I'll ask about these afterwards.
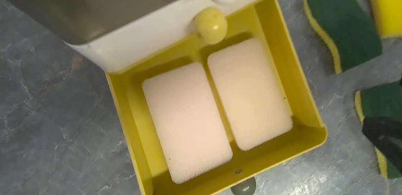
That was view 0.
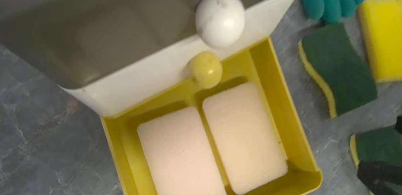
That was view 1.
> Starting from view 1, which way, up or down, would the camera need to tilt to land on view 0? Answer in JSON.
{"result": "down"}
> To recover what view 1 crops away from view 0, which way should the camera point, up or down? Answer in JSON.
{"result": "down"}
